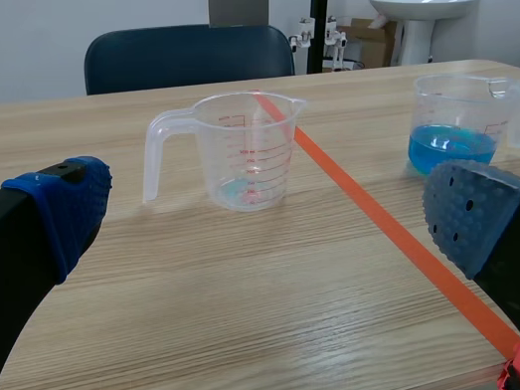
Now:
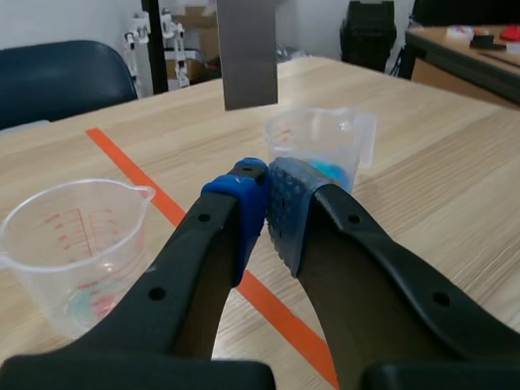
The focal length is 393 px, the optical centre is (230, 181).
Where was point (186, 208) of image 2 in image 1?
[325, 150]
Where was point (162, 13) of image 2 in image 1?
[328, 21]
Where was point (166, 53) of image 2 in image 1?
[324, 61]
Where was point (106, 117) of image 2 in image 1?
[267, 84]
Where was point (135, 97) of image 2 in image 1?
[293, 74]
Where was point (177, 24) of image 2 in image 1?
[341, 32]
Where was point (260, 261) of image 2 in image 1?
[387, 195]
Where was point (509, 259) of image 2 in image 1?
out of view
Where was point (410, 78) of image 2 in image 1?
out of view
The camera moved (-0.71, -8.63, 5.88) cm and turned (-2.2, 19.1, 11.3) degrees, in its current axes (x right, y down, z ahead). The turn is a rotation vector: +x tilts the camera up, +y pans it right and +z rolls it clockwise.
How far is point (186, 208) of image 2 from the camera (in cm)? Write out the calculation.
Match in image 1: (325, 150)
Lens distortion: small
Without the rotation = (325, 150) rotated by (2.2, -19.1, -11.3) degrees = (184, 131)
Parallax in y = 131 - 208 = -77 px
Pixels from centre = 131 - 181 = -50 px
Depth = (focal length * move down - pixels from centre * move ahead) / parallax = (393 * (-8.63) - (-50) * 5.88) / (-77) = (-3391.59 - (-294)) / (-77) = -3097.59 / (-77) = 40.2 cm
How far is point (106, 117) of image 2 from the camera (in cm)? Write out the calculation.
Match in image 1: (267, 84)
Lens distortion: small
Without the rotation = (267, 84) rotated by (2.2, -19.1, -11.3) degrees = (112, 72)
Parallax in y = 72 - 117 = -45 px
Pixels from centre = 72 - 181 = -109 px
Depth = (focal length * move down - pixels from centre * move ahead) / parallax = (393 * (-8.63) - (-109) * 5.88) / (-45) = (-3391.59 - (-640.92)) / (-45) = -2750.67 / (-45) = 61.1 cm
